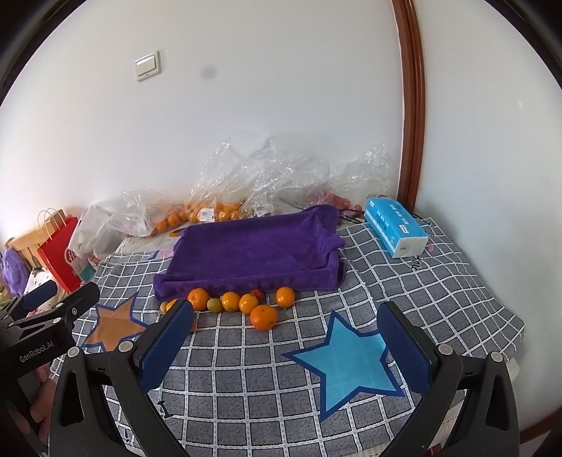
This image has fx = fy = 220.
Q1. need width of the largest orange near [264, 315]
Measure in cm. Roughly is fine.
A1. 4 centimeters

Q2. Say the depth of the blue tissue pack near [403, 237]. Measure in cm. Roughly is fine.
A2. 37 centimeters

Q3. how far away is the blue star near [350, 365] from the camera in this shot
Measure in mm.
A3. 248 millimeters

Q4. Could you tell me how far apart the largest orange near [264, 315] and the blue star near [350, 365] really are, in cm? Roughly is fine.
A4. 14 centimeters

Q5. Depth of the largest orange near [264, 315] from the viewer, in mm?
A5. 306 millimeters

